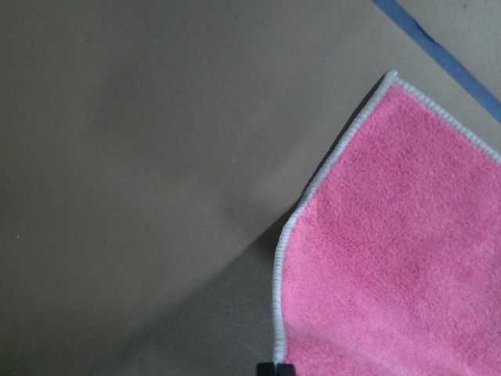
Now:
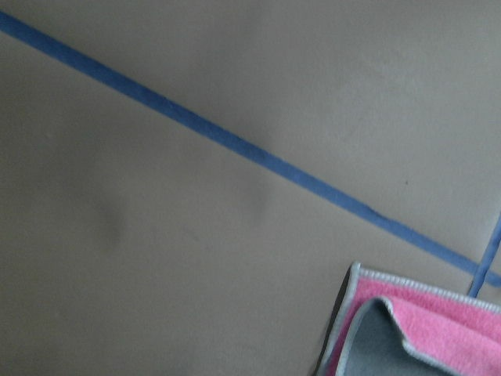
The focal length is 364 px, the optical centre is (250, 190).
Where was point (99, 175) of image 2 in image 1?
out of view
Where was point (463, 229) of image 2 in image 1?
out of view
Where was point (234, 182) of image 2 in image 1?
out of view
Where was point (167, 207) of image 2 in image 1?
out of view
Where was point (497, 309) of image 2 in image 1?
out of view
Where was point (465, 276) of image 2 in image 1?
out of view
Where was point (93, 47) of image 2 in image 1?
out of view
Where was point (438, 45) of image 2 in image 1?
out of view
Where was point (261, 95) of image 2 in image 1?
out of view
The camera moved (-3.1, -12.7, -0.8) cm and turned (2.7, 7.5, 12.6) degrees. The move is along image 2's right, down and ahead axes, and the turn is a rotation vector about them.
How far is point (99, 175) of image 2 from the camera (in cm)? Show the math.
Match in image 1: out of view, so can't triangulate
Depth by eye ≈ 21.4 cm
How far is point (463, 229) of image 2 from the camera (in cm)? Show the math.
Match in image 1: out of view, so can't triangulate
Depth by eye ≈ 27.3 cm
